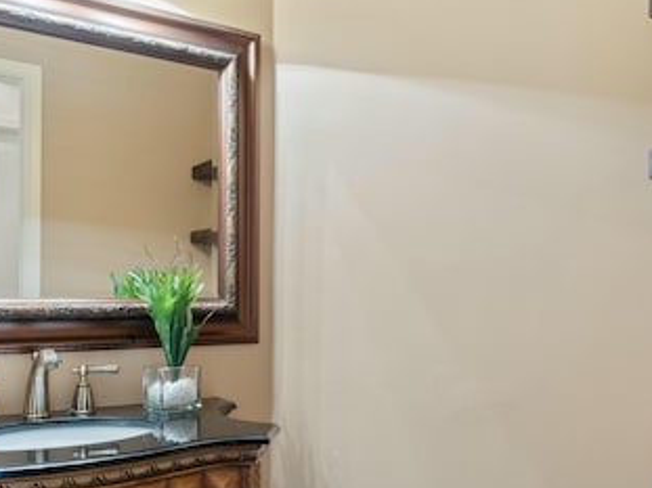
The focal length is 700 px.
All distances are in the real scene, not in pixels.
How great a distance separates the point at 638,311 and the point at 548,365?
235 millimetres

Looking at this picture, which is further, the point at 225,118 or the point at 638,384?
the point at 225,118

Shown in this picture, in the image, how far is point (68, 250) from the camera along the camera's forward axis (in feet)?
5.83

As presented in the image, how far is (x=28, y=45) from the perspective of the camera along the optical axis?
5.78 feet

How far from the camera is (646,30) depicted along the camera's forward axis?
5.43 ft

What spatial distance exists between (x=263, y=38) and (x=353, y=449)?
122cm

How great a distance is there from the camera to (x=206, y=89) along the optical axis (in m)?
2.04

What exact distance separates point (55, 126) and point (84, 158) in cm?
10

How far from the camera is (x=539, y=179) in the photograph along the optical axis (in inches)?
68.3

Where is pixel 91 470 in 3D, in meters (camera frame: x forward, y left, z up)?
(1.20, 0.41, -0.40)

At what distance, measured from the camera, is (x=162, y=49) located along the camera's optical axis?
1.95m

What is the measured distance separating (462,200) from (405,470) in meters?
0.72

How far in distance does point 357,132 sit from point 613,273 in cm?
78

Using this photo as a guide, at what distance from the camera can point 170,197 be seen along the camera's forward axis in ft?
6.47

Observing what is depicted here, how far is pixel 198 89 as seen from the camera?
203cm

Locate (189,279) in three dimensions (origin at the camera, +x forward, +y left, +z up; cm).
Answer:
(175, 34, -9)

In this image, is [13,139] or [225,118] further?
[225,118]

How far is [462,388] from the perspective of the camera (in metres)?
1.78

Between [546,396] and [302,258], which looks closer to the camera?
[546,396]

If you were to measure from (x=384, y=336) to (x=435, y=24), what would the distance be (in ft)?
2.72

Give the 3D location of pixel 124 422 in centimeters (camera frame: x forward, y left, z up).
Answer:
(158, 47, -41)
